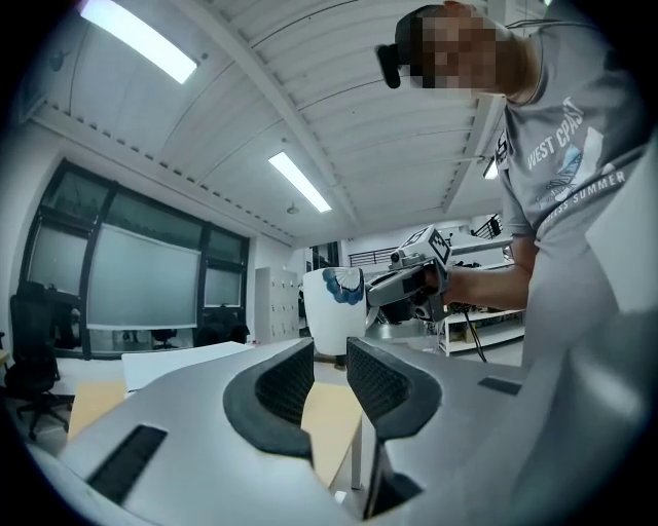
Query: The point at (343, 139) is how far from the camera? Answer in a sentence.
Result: From the lens, the point at (343, 139) is about 1.52 m away.
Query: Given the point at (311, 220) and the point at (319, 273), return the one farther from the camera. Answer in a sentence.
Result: When the point at (311, 220) and the point at (319, 273) are compared by camera distance, the farther is the point at (311, 220).
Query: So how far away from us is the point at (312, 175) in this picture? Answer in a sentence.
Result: The point at (312, 175) sits 2.07 m from the camera.
